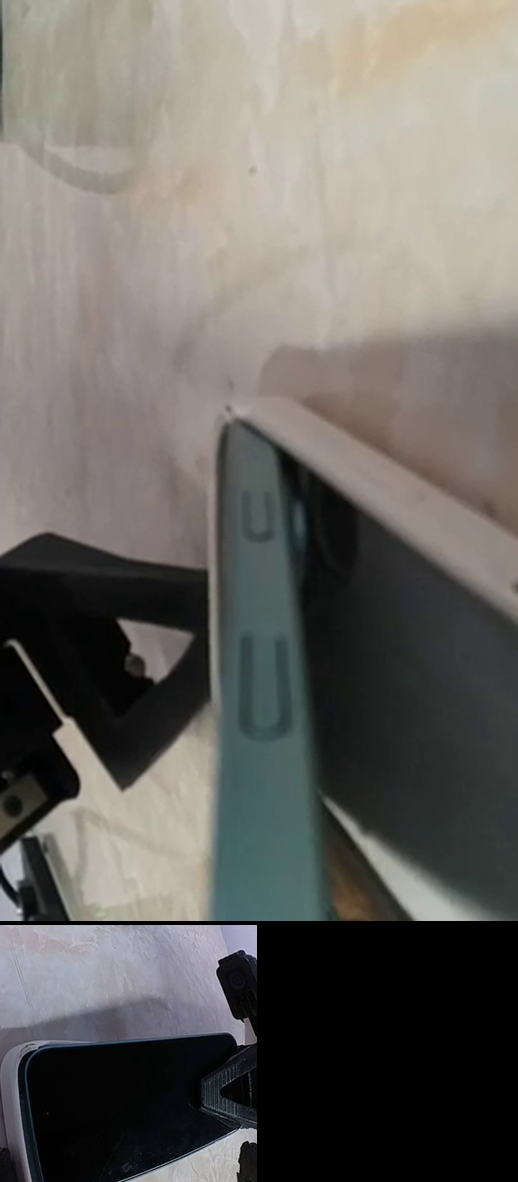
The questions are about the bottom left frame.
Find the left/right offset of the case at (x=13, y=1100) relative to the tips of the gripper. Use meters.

left 0.045

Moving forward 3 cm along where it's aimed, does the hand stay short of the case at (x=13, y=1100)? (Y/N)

N.

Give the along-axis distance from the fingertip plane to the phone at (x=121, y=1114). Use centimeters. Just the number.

3.0

